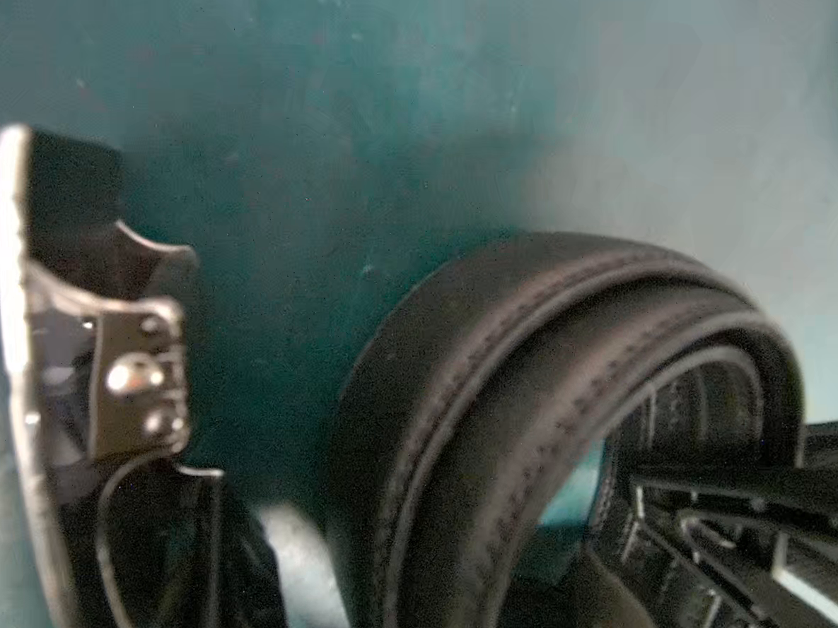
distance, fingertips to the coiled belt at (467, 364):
5.1 cm.
